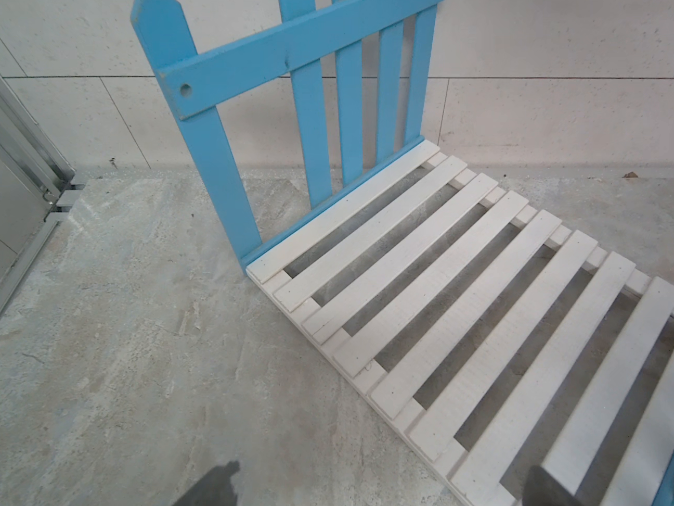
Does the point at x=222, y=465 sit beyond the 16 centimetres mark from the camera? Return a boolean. true
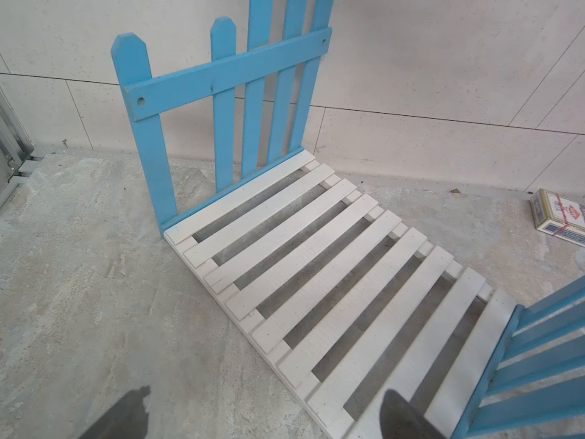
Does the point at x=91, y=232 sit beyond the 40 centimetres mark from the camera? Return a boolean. false
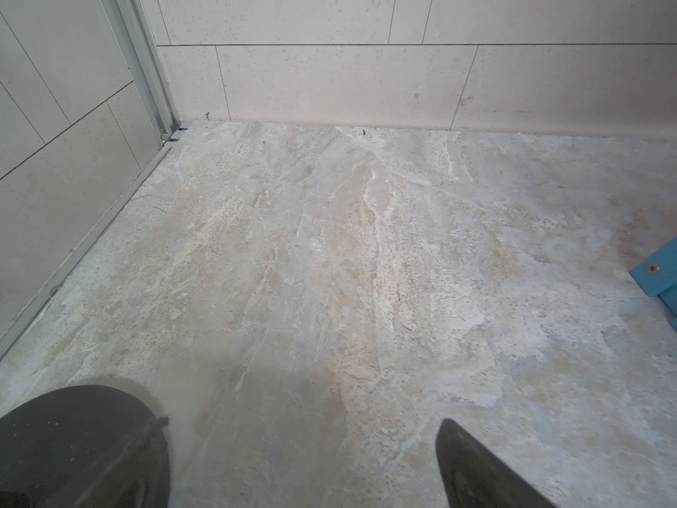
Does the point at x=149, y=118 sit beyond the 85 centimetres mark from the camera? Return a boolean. false
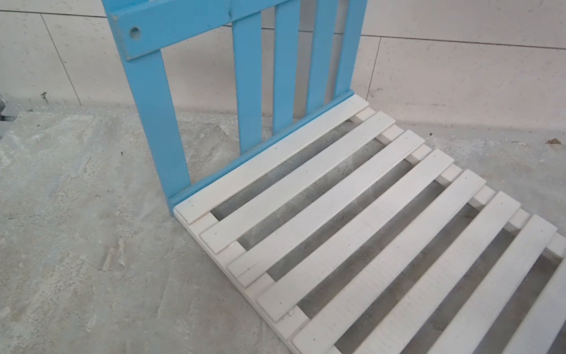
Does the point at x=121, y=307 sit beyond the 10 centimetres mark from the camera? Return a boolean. true
